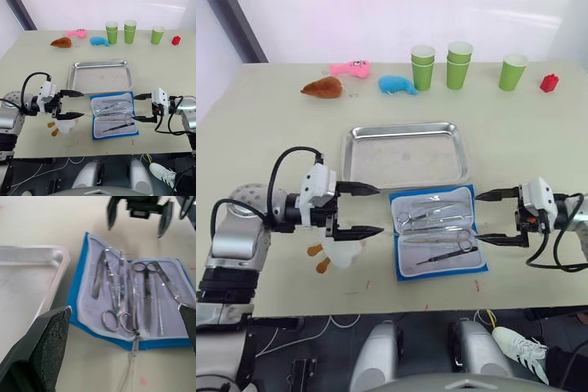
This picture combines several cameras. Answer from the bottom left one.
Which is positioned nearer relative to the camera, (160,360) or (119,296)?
(160,360)

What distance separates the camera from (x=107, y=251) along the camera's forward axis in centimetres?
23.9

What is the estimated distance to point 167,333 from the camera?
17.1cm

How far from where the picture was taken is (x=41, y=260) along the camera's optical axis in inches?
12.26

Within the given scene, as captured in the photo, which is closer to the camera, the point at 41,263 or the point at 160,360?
the point at 160,360

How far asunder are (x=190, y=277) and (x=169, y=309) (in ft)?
0.265

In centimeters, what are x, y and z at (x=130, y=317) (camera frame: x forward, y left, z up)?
(19.2, -4.0, -2.9)

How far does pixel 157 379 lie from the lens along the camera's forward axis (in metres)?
0.146

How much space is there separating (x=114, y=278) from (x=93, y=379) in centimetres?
12.4

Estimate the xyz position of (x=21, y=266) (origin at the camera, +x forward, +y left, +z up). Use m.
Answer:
(0.318, 0.146, 0.052)

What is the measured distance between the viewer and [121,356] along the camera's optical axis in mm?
166

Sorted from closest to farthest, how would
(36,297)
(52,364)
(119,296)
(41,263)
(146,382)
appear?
(52,364) < (146,382) < (119,296) < (36,297) < (41,263)

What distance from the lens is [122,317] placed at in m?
0.187

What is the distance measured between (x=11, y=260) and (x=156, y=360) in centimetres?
31.1

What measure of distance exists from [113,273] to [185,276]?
11.1cm

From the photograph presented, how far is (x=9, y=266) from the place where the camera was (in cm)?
32.5

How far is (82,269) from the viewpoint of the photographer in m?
0.183

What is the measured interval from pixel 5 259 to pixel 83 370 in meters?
0.273

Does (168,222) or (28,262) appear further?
(28,262)

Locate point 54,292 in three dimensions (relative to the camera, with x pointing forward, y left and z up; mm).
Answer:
(217, 58, 2)

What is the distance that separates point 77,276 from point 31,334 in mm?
113

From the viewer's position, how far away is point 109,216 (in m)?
0.259

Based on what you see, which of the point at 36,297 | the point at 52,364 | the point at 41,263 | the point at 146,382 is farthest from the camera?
the point at 41,263
